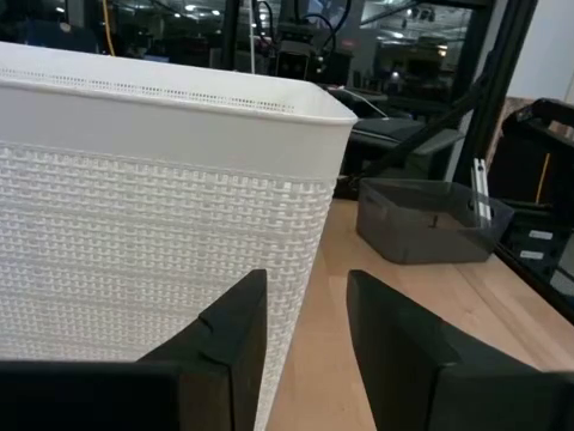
Input: From where this photo was taken, how far away is the spot at (x=501, y=150), in inches?
Output: 39 inches
Input: Going by depth from the camera, is the spot at (x=419, y=195) the nearer one relative to the spot at (x=209, y=332)? Write 1 for yes and 0 for no.
Output: 0
Input: I need the depth offset of the spot at (x=233, y=248) relative to the spot at (x=194, y=393), please. Answer in inches.
Output: 5 inches
Input: depth of the spot at (x=500, y=49) relative to the spot at (x=202, y=161), how much more
Answer in inches.
Output: 20 inches
Input: Tell me the distance between the spot at (x=501, y=150) and the spot at (x=233, y=248). Answer in inches.
Output: 40 inches
